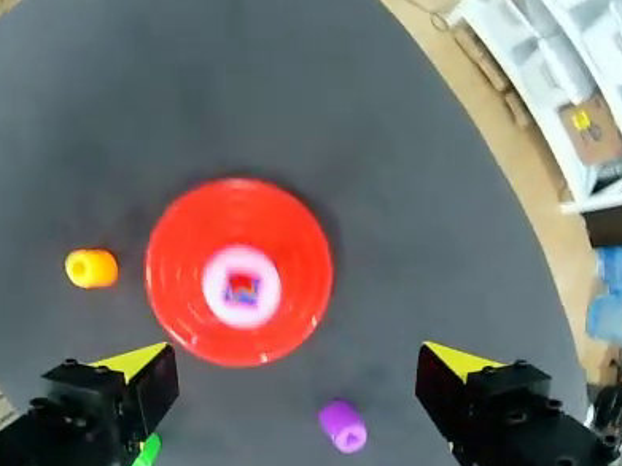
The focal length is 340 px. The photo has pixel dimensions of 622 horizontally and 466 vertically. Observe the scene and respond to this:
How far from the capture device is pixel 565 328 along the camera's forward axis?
0.40 metres

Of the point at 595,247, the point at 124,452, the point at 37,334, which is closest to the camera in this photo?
the point at 124,452

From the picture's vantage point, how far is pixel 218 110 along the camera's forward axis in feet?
1.03

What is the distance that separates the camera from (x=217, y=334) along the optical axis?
27.5 centimetres

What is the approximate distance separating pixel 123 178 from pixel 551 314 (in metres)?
0.57

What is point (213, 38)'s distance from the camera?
1.049 feet

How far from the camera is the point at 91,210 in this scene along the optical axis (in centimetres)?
27.9

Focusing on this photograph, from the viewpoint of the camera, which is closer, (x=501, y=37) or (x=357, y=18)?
(x=357, y=18)

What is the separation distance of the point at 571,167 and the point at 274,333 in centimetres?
155.9

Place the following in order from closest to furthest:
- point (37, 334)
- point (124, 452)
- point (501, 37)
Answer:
1. point (124, 452)
2. point (37, 334)
3. point (501, 37)

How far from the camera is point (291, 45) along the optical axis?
339 mm

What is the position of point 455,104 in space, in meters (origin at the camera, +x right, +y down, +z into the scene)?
(0.184, -0.164, 0.378)

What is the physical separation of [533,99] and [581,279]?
93.3 centimetres

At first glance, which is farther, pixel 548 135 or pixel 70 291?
pixel 548 135

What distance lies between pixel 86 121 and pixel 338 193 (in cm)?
27.9

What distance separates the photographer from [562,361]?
0.39 m

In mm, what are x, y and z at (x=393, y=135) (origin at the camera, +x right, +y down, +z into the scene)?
(91, -107, 354)

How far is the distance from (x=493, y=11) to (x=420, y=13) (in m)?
0.34

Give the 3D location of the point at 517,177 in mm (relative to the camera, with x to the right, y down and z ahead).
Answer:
(895, -240, 1248)

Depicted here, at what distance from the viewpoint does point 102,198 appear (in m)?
0.28

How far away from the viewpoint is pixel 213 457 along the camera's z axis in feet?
0.92

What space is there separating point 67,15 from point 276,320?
0.46 m

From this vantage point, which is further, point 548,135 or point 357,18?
point 548,135
